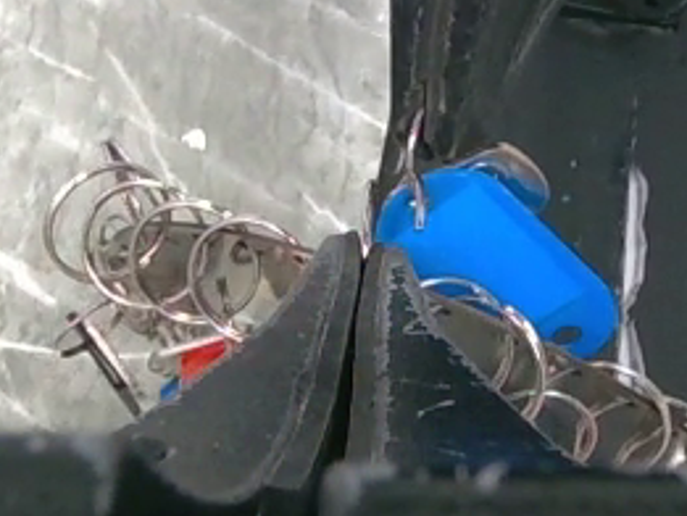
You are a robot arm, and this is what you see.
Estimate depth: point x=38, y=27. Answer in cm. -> 42.1 centimetres.
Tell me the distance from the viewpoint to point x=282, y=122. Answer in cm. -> 40.9 centimetres.
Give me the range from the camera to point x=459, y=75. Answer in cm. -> 14.4 centimetres.
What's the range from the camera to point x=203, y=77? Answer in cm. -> 41.5 centimetres.
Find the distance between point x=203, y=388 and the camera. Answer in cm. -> 9.5 centimetres.
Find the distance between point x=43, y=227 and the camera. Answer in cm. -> 38.8 centimetres.
